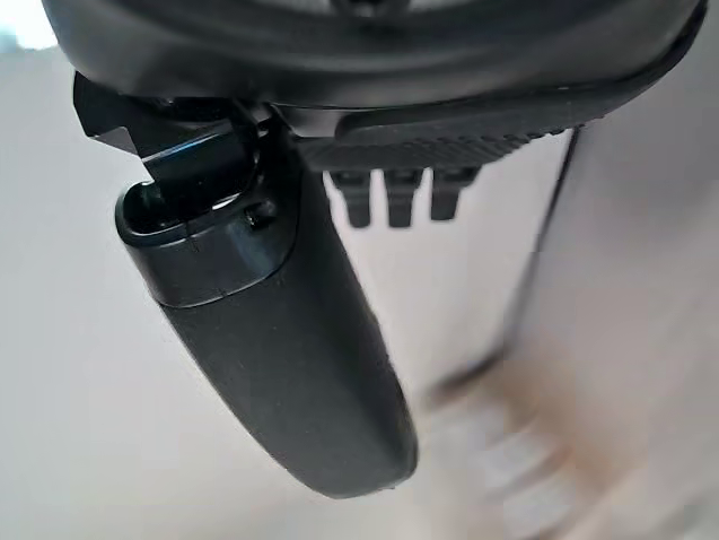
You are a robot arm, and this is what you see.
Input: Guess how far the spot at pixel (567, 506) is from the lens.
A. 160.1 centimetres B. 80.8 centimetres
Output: B
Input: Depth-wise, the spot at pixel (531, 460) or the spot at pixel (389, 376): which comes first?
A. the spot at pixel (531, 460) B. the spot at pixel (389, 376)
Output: B
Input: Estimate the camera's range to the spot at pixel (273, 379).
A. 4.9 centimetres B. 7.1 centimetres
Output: B
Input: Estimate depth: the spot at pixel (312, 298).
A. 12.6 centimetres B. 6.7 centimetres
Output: B
